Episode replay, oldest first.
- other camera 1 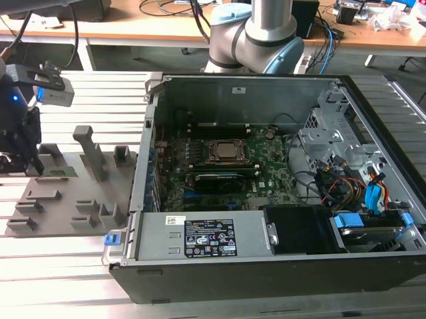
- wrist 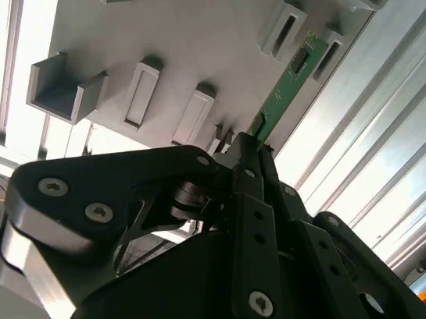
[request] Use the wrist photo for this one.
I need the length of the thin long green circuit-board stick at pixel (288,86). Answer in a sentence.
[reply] The physical length of the thin long green circuit-board stick at pixel (288,86) comes to roughly 5.8 cm.
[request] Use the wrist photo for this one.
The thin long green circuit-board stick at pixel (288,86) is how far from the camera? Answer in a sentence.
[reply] The estimated depth of the thin long green circuit-board stick at pixel (288,86) from the camera is 16.1 cm.
